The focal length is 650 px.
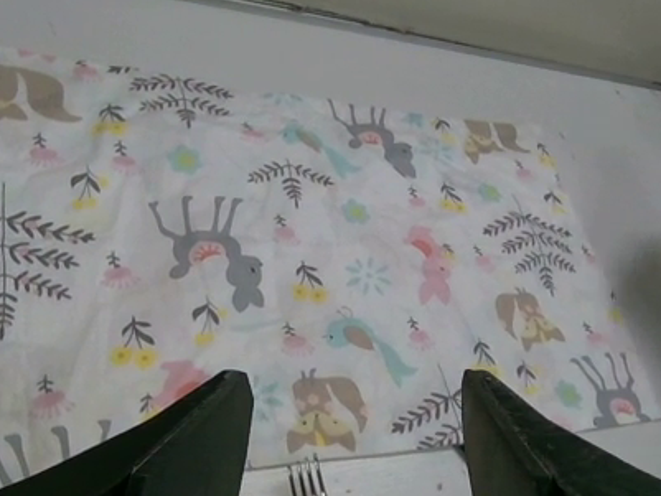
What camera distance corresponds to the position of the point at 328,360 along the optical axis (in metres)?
0.470

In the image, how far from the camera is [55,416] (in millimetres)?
384

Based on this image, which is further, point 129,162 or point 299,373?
point 129,162

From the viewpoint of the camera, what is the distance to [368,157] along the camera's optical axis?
23.90 inches

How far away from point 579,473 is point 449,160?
58.9cm

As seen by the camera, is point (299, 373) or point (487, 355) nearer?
point (299, 373)

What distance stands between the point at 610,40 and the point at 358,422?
697 millimetres

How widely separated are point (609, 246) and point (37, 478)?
0.676 metres

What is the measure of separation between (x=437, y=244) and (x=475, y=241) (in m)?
0.045

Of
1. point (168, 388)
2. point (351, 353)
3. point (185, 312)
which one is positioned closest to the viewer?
point (168, 388)

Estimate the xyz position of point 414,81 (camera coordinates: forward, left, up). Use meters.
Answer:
(0.709, -0.092, 0.178)

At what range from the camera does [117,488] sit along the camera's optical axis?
7.9cm

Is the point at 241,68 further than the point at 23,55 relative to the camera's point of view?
Yes

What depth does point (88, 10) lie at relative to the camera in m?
0.592

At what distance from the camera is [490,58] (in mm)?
796

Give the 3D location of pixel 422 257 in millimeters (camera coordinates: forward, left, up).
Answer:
(559, -81, -9)

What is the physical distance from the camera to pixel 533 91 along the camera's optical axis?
79.0 centimetres

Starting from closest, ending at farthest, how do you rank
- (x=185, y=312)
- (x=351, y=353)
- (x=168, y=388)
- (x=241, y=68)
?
(x=168, y=388), (x=185, y=312), (x=351, y=353), (x=241, y=68)

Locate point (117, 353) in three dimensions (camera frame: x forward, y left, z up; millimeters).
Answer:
(419, 136, -68)

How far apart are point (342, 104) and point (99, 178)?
250 millimetres

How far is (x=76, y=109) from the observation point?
523mm

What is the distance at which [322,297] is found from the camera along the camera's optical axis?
498 mm

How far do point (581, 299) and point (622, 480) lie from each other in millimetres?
568
